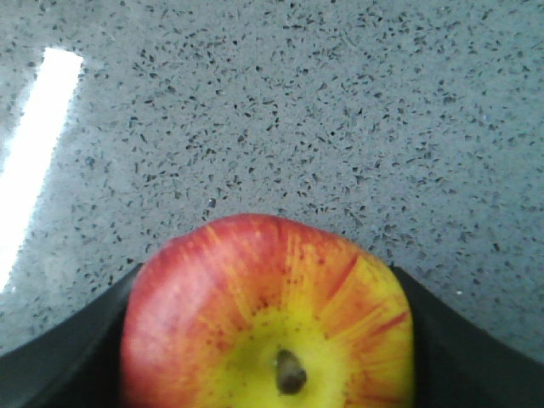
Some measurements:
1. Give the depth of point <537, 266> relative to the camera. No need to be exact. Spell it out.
six inches
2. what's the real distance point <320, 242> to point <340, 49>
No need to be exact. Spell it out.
four inches
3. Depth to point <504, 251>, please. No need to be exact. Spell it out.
six inches
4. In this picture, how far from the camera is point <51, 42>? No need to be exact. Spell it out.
six inches
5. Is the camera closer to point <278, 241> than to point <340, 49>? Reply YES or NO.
YES
